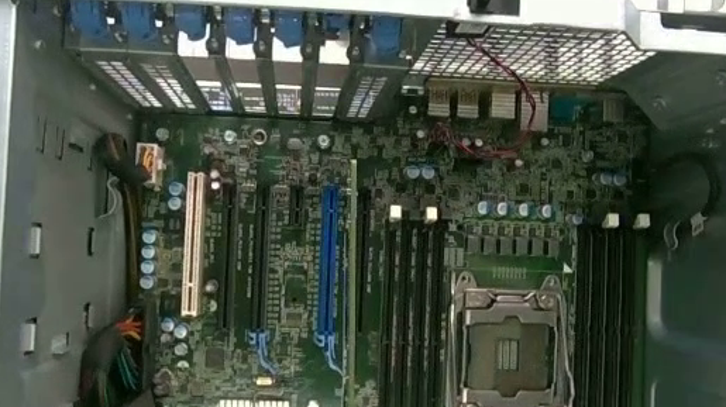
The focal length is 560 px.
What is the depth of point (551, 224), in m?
0.355
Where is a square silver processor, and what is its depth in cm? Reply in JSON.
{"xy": [508, 341], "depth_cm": 35.0}
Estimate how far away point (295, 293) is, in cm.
34.6
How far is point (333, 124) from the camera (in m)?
0.351
